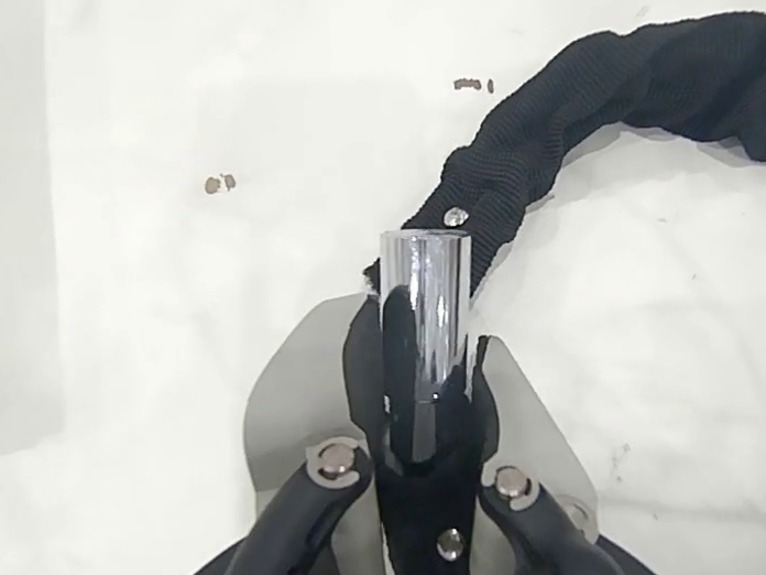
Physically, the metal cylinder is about 2.0in in length.
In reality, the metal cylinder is 0.7in wide.
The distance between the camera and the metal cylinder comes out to 4.5in.
